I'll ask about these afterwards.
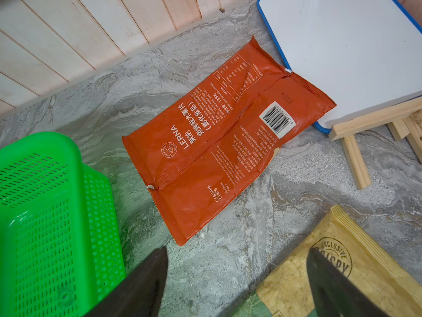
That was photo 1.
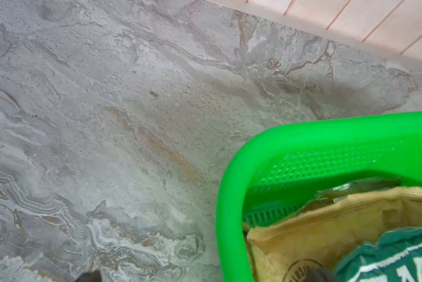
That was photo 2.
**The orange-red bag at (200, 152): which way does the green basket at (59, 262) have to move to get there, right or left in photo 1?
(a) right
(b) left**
a

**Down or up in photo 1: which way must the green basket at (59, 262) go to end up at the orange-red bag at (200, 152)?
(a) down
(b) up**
b

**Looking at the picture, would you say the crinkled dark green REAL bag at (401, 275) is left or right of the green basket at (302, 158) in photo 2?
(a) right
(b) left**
a

